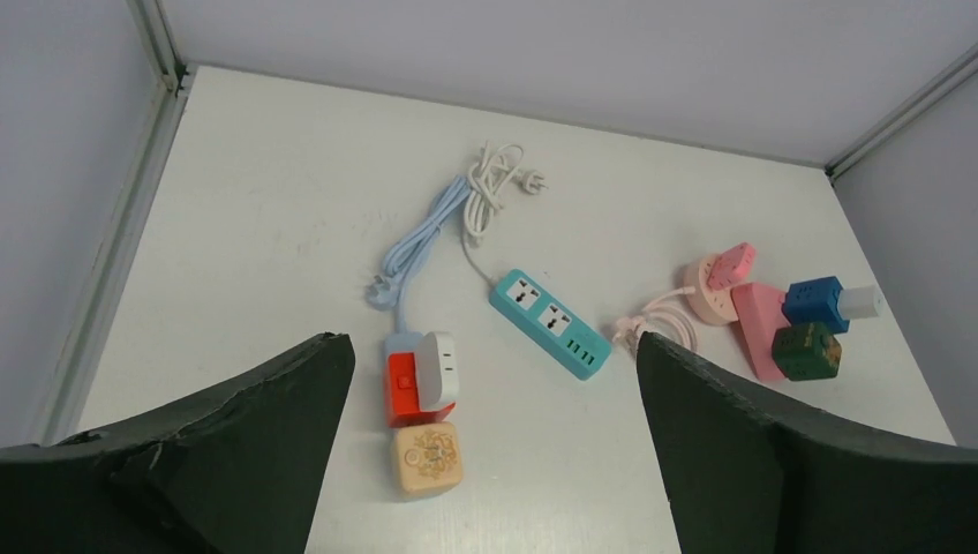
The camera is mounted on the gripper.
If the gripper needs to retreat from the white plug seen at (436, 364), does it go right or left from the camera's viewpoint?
right
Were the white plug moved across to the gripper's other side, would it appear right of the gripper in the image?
yes
